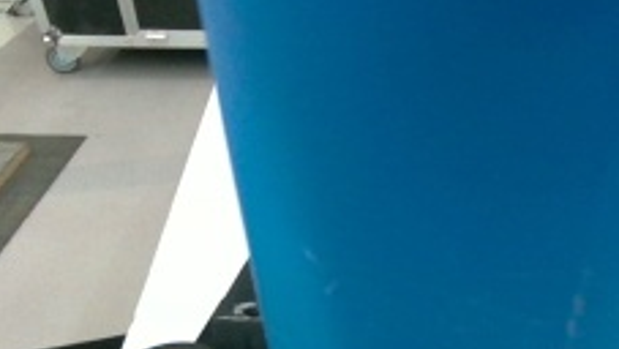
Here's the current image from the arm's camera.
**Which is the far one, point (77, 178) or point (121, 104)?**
point (121, 104)

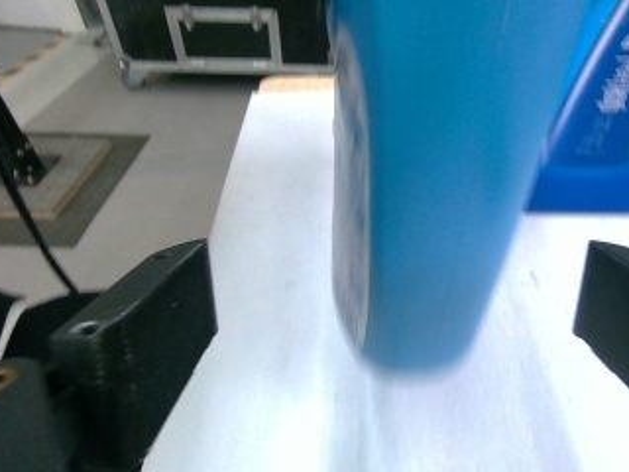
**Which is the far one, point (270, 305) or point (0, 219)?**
point (0, 219)

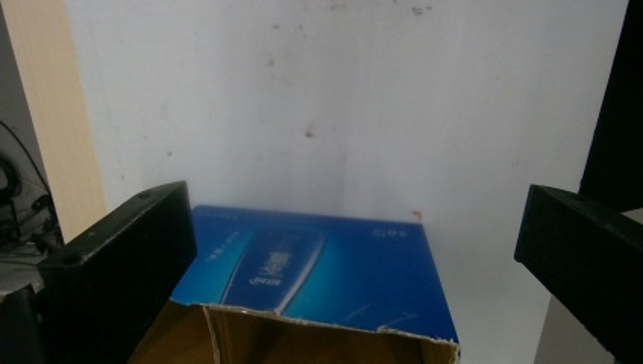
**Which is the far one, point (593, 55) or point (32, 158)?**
point (32, 158)

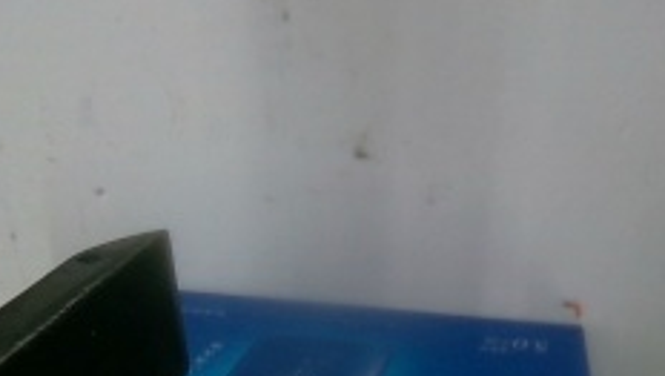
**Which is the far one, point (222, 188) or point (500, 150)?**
point (222, 188)

